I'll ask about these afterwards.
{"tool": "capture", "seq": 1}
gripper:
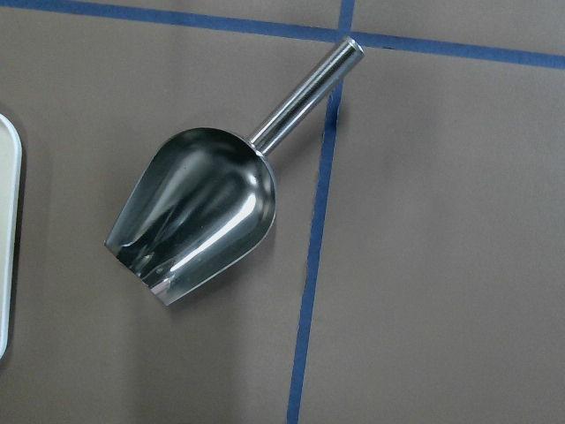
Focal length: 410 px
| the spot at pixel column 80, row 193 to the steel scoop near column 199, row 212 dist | 4 inches. |
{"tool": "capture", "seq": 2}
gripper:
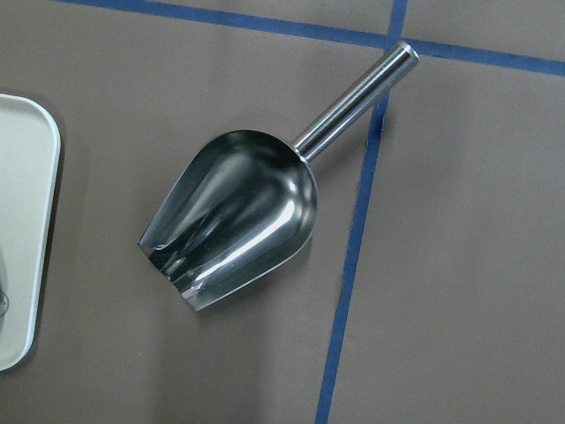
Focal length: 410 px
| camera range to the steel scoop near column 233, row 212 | 11 inches. |
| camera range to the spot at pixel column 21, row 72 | 12 inches. |
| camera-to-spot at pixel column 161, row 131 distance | 12 inches. |
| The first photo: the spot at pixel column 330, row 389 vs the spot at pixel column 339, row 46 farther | The spot at pixel column 330, row 389. |
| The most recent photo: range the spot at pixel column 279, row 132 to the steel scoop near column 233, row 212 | 3 inches. |
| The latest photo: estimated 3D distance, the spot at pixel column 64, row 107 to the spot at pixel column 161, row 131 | 3 inches. |
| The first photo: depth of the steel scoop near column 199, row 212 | 11 inches. |
